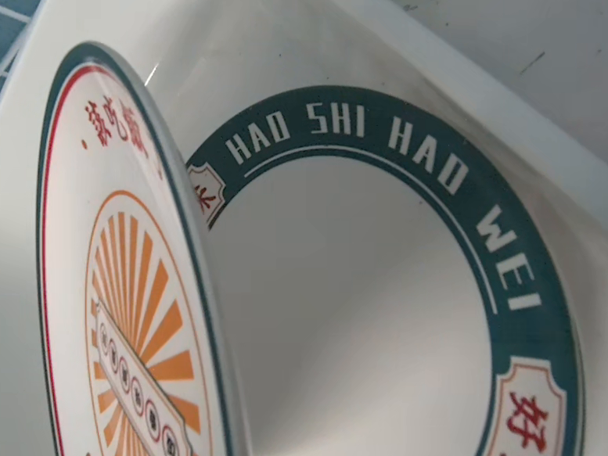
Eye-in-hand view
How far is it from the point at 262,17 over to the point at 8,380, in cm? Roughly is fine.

Just about 22 centimetres.

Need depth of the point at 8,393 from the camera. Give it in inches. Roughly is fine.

I'd estimate 10 inches.

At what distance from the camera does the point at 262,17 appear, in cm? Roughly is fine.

Looks like 24 centimetres.

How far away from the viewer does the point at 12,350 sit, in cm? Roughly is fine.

That's 27 centimetres.

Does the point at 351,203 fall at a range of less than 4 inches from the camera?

nope

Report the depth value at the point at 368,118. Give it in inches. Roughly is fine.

The camera is 8 inches from the point at 368,118.

